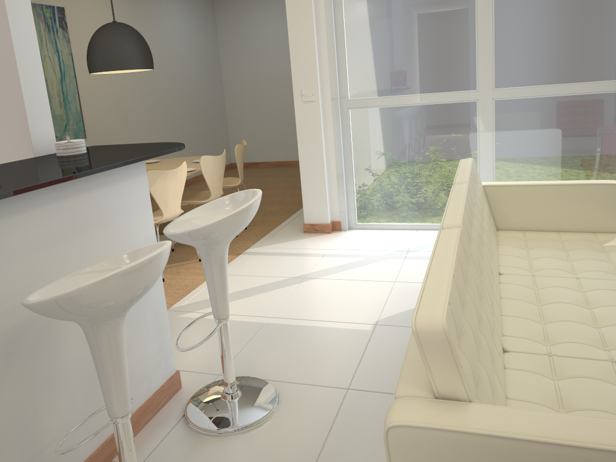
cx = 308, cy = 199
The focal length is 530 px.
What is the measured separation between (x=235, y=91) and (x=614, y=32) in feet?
22.0

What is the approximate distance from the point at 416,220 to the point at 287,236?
1.27 metres

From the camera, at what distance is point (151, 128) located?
771cm

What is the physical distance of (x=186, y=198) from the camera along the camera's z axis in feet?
25.0

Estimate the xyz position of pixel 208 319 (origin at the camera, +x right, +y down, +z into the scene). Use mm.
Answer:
(-653, 788, 3492)

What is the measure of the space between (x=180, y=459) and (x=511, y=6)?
413cm

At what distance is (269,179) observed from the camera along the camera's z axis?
8.56m

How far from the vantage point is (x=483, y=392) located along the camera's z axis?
1345 millimetres

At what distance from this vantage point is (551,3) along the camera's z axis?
4337mm

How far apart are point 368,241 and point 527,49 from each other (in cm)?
213

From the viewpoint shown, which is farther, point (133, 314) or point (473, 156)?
point (473, 156)

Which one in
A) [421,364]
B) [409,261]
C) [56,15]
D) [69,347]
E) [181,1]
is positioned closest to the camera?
[421,364]

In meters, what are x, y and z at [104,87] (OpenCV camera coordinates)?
(-2.58, -1.42, 6.77)

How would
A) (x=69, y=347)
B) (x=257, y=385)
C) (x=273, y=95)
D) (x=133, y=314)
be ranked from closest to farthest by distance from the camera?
(x=69, y=347) → (x=133, y=314) → (x=257, y=385) → (x=273, y=95)

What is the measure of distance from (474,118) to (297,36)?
1760 millimetres

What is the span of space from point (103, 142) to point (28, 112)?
4.32 metres

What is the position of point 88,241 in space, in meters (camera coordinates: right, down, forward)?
(-0.87, 0.17, 2.10)

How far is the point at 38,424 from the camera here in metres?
1.87

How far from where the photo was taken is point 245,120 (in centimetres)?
981

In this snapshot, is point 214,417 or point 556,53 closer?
point 214,417

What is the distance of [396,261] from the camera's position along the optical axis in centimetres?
428

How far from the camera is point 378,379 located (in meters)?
2.64

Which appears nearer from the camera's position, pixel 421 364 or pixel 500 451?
pixel 500 451
